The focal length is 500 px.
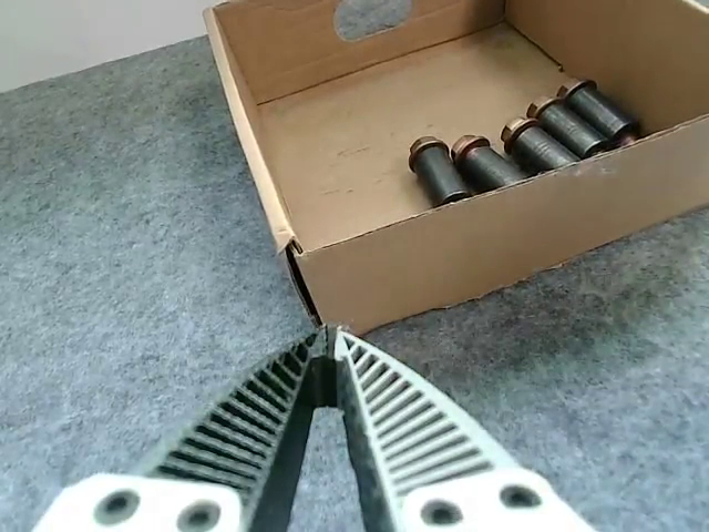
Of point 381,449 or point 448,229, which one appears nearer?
point 381,449

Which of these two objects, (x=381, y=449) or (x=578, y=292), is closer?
(x=381, y=449)

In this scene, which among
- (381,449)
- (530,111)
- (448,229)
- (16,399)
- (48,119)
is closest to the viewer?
(381,449)

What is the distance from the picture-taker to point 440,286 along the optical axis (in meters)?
0.19

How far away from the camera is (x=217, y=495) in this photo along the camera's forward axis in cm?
7.3

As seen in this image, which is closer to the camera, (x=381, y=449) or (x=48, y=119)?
(x=381, y=449)

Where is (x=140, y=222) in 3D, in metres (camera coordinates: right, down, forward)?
(-0.116, -0.023, 0.271)

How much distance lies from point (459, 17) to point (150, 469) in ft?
1.01

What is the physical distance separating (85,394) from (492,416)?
166 mm

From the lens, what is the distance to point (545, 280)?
0.21 meters

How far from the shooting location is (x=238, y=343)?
8.43 inches

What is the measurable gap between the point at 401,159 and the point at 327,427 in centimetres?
14.5

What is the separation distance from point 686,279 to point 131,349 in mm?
232

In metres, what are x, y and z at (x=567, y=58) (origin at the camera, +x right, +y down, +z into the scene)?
(0.116, -0.113, 0.274)

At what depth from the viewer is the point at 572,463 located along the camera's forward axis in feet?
0.54

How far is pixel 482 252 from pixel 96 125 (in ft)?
0.92

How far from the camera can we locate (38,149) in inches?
13.06

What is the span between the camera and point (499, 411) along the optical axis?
178 millimetres

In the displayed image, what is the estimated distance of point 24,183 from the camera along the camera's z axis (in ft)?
1.02

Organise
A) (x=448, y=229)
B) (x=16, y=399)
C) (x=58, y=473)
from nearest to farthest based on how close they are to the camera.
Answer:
(x=448, y=229)
(x=58, y=473)
(x=16, y=399)

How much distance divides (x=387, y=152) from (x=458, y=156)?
0.04 m

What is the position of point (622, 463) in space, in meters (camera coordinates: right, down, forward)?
(0.086, 0.064, 0.162)

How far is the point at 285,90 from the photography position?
0.31 m
